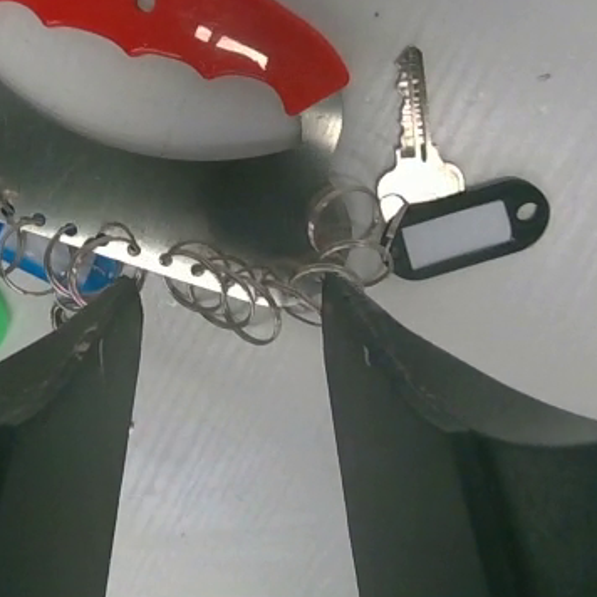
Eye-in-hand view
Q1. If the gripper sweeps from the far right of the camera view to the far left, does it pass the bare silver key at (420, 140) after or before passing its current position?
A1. Before.

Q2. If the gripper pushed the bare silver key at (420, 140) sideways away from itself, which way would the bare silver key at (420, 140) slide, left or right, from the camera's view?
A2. Right.

